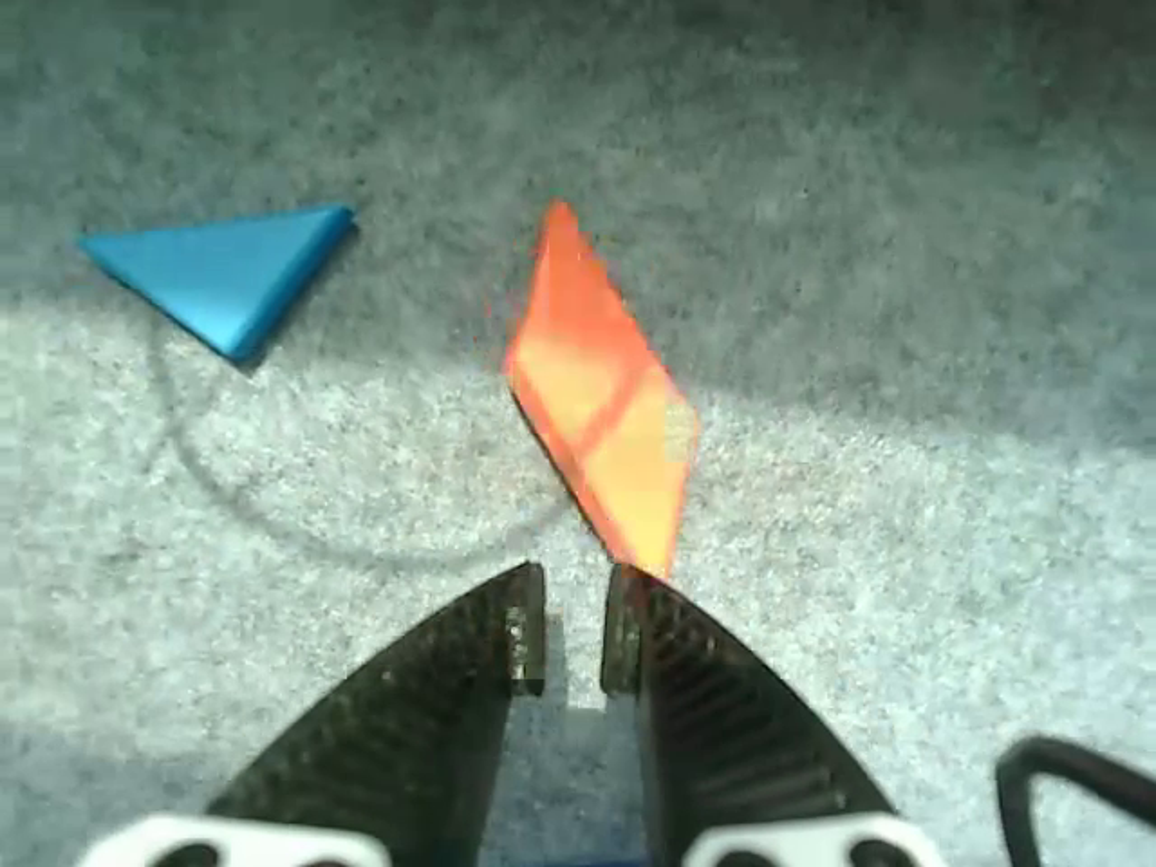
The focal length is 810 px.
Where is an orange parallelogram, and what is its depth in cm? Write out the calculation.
Position in the image: (605, 400)
Edges: (536, 435), (660, 360)
Apparent size = √((660 - 536)² + (435 - 360)²) = 145 px
Physical size ≈ 2.8 cm
Depth = focal length × physical size / apparent size = 810 × 2.8 / 145 = 15.6 cm
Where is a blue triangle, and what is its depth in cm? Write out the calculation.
Position in the image: (226, 271)
Edges: (216, 222), (233, 360)
Apparent size = √((233 - 216)² + (360 - 222)²) = 139 px
Physical size ≈ 2.5 cm
Depth = focal length × physical size / apparent size = 810 × 2.5 / 139 = 14.6 cm
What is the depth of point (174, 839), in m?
0.071
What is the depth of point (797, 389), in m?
0.161
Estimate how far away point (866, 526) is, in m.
0.161
